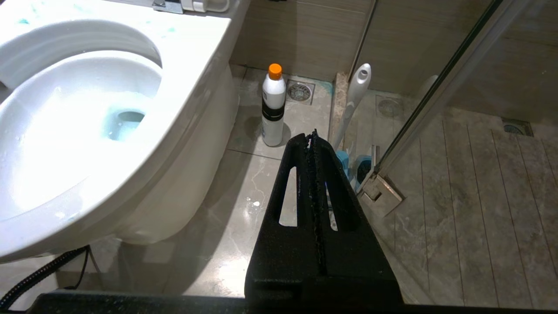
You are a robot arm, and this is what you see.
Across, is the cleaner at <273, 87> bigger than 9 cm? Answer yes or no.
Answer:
no
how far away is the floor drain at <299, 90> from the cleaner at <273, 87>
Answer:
30.8 cm
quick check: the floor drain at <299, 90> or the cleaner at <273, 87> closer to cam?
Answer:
the cleaner
